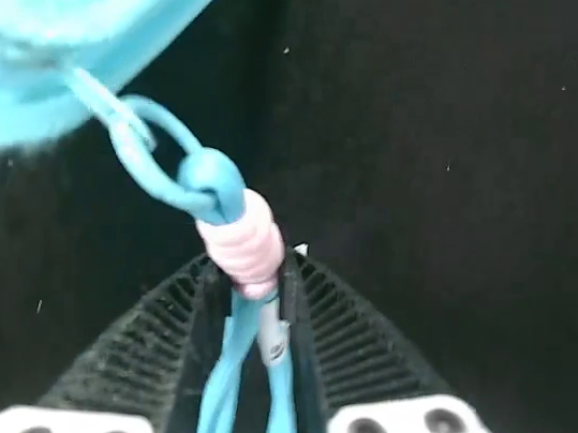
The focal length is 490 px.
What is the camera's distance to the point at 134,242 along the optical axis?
192 millimetres

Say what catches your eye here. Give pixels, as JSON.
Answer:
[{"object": "zip cord", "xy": [165, 159]}]

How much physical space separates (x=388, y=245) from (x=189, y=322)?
4.41 inches

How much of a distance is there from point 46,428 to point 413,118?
0.17 m

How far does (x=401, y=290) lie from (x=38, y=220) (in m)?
0.15

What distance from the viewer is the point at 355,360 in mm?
95

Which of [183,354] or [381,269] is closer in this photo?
[183,354]

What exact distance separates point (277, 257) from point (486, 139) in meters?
0.12

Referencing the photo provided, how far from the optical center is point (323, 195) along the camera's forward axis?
0.20 m

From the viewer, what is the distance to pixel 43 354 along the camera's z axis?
0.18 m

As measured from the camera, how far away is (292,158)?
0.656 feet

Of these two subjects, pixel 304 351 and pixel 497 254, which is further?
pixel 497 254

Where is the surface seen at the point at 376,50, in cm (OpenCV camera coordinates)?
(3.8, -7.2, 20.9)

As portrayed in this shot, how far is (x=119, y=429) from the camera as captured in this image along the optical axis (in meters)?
0.08

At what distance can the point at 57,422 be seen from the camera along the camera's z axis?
77 mm

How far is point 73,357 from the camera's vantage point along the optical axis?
0.18m

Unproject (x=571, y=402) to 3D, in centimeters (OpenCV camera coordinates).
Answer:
(10.9, 7.2, 19.3)
